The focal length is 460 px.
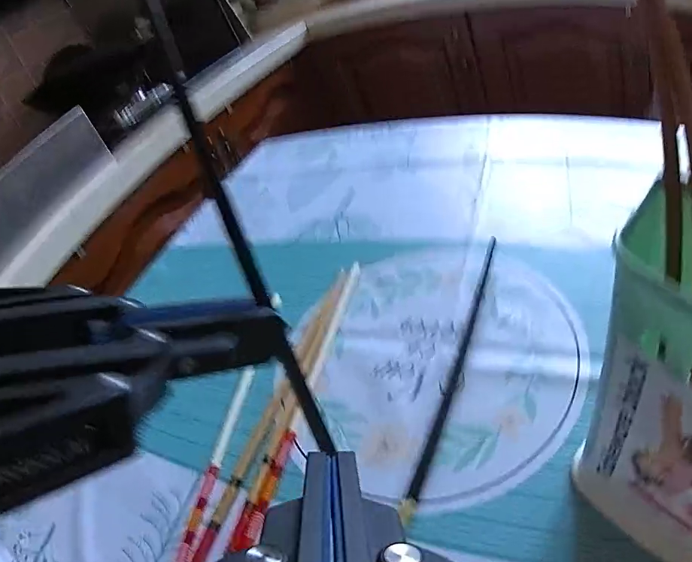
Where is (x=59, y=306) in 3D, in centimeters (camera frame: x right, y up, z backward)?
(-10.3, -0.6, -14.3)

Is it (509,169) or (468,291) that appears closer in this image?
(468,291)

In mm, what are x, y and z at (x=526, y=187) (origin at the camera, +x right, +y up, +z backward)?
(156, 85, -374)

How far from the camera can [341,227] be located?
1.345 ft

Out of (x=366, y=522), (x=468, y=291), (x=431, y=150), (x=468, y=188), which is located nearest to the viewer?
(x=366, y=522)

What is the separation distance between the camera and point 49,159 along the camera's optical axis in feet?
1.56

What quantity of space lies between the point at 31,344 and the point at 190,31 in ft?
2.84

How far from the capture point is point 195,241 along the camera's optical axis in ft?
1.59

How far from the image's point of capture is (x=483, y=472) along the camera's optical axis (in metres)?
0.21

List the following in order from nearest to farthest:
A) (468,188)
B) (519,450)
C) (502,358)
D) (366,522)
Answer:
(366,522)
(519,450)
(502,358)
(468,188)

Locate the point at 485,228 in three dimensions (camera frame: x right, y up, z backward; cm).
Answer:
(10.9, 4.3, -34.9)

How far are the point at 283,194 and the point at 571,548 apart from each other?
433mm

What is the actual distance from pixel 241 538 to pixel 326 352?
5.20 inches

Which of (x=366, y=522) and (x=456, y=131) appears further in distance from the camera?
(x=456, y=131)

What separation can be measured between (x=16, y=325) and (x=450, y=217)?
322 mm

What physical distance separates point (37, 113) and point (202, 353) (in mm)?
1034

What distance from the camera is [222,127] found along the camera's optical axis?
2.301ft

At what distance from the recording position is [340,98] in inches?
38.76

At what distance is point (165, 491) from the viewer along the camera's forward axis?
0.25m

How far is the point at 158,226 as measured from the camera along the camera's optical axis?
600 mm

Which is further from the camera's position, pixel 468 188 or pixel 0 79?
pixel 0 79

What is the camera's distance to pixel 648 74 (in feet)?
2.25

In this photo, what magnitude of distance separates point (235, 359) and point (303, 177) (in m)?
0.39
